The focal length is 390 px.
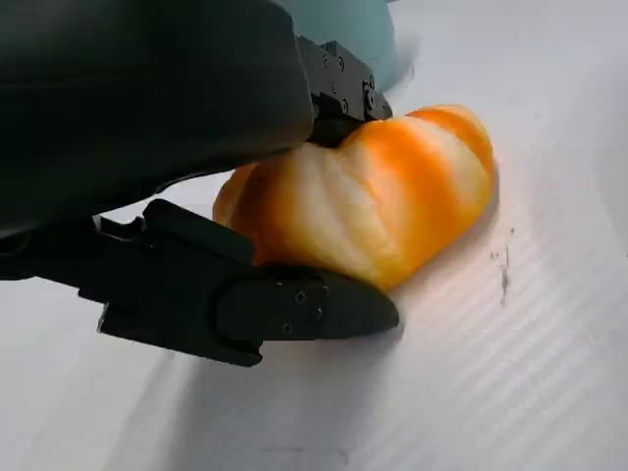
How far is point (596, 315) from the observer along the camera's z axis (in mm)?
91

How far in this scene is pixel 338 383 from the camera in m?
0.11

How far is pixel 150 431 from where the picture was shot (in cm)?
13.5

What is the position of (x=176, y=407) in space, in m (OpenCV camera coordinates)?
(-0.051, 0.061, 0.137)

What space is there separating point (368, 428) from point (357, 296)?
3.4cm

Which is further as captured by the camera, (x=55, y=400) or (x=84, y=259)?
(x=55, y=400)

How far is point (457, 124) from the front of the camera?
122mm

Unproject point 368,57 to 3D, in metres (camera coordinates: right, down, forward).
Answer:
(0.026, -0.094, 0.201)

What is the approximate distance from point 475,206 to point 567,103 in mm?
62

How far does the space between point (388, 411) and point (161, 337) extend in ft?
0.20

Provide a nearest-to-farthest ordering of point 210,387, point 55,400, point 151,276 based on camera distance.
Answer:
point 151,276, point 210,387, point 55,400

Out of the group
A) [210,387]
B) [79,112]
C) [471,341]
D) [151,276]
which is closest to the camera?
[79,112]

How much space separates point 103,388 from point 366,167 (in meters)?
0.14

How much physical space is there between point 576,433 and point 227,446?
0.303 ft

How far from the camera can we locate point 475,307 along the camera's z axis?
107 mm

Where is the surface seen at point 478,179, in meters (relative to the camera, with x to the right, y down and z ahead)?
(0.048, -0.018, 0.118)

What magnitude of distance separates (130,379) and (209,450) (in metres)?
0.06

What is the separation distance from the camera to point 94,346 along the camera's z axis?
0.615 feet

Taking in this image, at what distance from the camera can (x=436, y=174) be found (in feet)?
0.36

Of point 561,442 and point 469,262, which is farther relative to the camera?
point 469,262

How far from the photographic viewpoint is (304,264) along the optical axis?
0.11 metres

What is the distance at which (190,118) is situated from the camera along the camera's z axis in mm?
63

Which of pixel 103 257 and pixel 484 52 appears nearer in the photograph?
pixel 103 257
